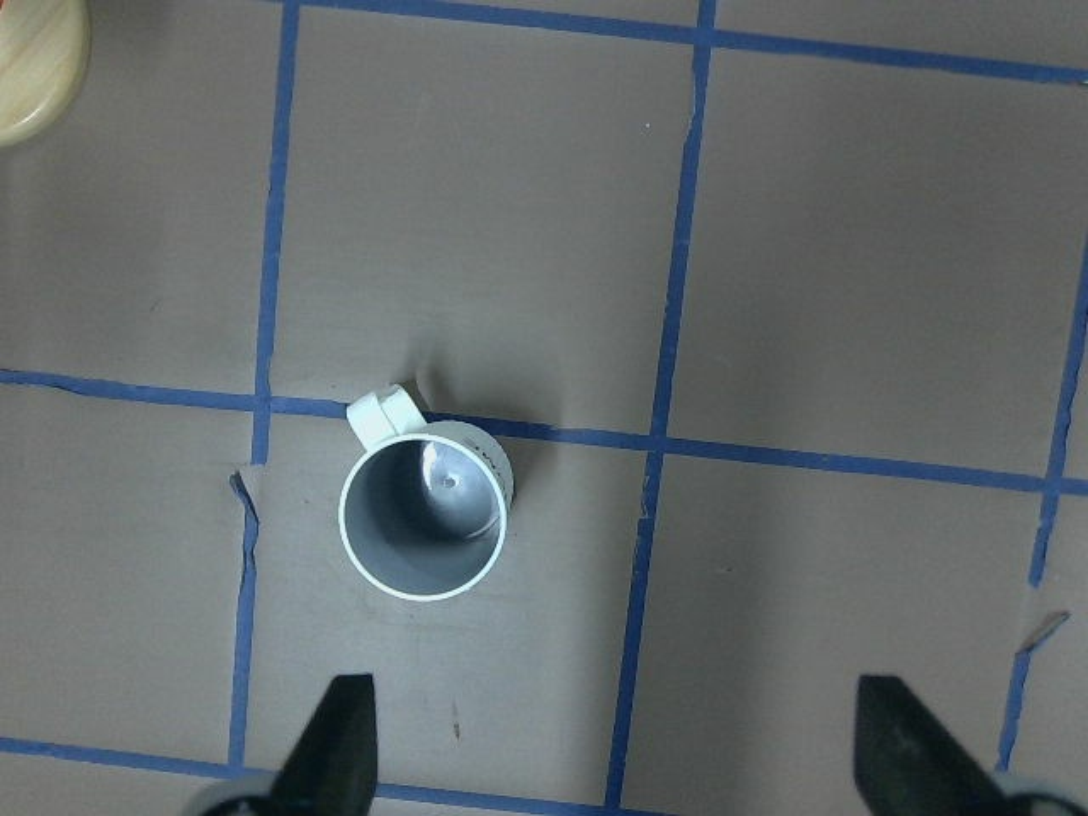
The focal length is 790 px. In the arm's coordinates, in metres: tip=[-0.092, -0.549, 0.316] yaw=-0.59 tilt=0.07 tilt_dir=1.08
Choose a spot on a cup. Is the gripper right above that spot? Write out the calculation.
Cup: pixel (429, 492)
Spot straight below the gripper: (577, 482)
Gap right in the picture ≈ -0.090 m
Gap up in the picture ≈ -0.005 m
Picture right, in the arm's axes = (cos(yaw), sin(yaw)) = (cos(-0.59), sin(-0.59)) = (0.831, -0.556)
Picture up, in the arm's axes = (-sin(yaw), cos(yaw)) = (0.556, 0.831)
Move = gap right × picture right + gap up × picture up = -0.090 × (0.831, -0.556) + (-0.005) × (0.556, 0.831) = (-0.078, 0.046) m
New position = tip + move = (-0.092, -0.549) + (-0.078, 0.046) = (-0.170, -0.503) m
Length of the move = √((-0.078)² + 0.046²) = 0.091 m
Lined up (within 0.02 m)? 0.091 ≥ 0.02, so no
